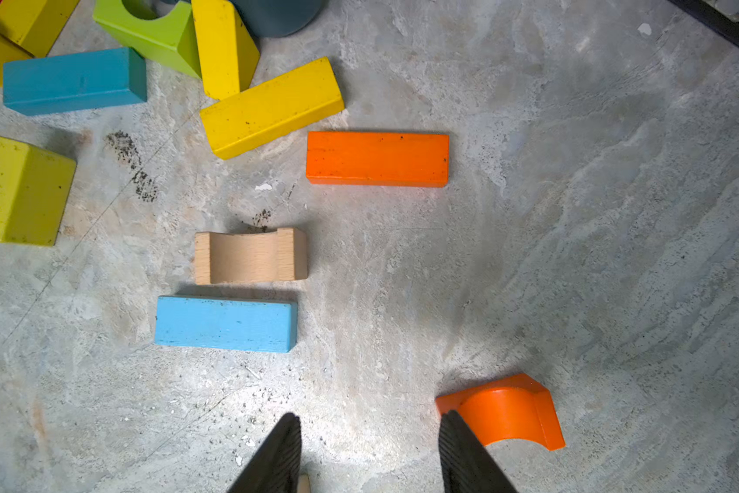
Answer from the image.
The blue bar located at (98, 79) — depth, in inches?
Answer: Roughly 7.7 in.
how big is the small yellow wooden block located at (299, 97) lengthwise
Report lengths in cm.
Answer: around 8.9 cm
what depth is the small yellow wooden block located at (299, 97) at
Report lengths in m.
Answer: 0.191 m or so.
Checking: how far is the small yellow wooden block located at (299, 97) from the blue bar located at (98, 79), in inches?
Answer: Around 5.4 in, point to point.
